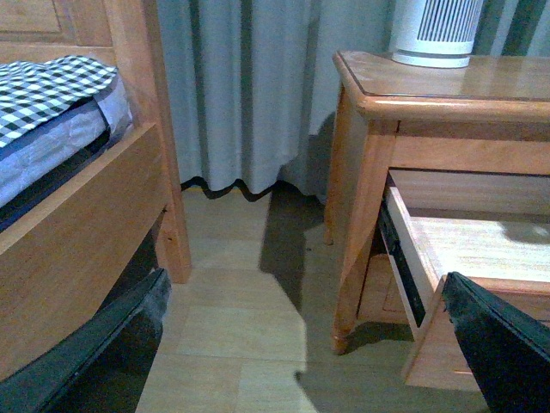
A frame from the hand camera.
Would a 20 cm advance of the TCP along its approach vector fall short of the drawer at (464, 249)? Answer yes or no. Yes.
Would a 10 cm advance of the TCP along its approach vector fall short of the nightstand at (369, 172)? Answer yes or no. Yes.
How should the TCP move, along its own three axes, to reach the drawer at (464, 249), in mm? 213 mm right, 169 mm down, 245 mm forward.
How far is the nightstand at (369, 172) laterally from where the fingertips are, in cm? 11.5 cm right.
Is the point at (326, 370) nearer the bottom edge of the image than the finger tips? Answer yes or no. Yes.
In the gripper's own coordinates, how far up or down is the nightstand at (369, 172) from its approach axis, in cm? 10.9 cm down.
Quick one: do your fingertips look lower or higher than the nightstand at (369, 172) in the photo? Lower.
